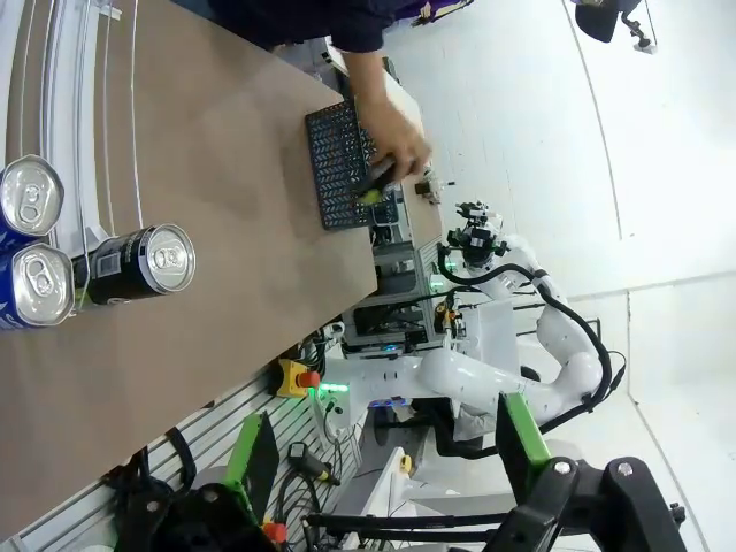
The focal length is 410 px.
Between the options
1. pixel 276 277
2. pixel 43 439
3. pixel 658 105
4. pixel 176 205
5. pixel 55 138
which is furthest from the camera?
pixel 658 105

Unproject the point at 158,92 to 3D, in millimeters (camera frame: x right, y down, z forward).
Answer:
(-295, -277, 462)

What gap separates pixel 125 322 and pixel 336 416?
763 mm

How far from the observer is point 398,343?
3076 mm

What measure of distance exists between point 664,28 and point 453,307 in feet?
13.295

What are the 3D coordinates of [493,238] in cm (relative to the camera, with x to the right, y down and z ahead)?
(30.7, -15.3, 104.5)

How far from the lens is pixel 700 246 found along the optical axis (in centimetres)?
338.2

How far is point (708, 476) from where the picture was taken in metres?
2.313

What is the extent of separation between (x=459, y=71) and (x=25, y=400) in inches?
190.45

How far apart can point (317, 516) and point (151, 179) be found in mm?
633

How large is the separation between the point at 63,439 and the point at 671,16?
221.80 inches

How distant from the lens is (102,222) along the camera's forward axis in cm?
38.1

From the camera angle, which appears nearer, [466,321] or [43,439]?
[43,439]

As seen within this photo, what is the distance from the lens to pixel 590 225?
12.624 feet

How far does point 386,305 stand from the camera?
3040mm

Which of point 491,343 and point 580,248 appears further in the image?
point 580,248

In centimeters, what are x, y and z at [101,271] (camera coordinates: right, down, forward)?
(-23.0, -2.1, 29.6)

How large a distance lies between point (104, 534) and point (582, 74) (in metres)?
4.941

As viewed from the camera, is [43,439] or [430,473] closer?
[43,439]

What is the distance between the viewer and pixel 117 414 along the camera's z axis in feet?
1.225

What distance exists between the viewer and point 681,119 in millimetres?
3259

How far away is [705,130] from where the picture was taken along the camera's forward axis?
3.155m

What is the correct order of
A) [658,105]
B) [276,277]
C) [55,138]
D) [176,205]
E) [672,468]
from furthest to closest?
[658,105], [672,468], [276,277], [176,205], [55,138]
